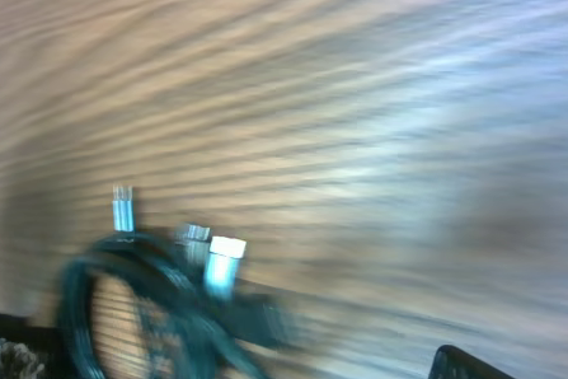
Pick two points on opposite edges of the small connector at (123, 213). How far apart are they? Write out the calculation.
Actual span: about 2.2 cm
Edge pixels: (123, 187), (123, 230)
Apparent span = 230 - 187 = 43 px
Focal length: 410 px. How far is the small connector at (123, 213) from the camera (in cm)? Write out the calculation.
Distance from the camera = focal length * actual span / apparent span = 410 * 2.2 / 43 = 21.0 cm
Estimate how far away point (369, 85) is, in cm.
14.8
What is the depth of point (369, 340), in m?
0.154
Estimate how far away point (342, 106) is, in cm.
15.3
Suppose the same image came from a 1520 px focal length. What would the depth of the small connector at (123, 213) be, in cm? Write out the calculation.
Distance from the camera = focal length * actual span / apparent span = 1520 * 2.2 / 43 = 77.8 cm
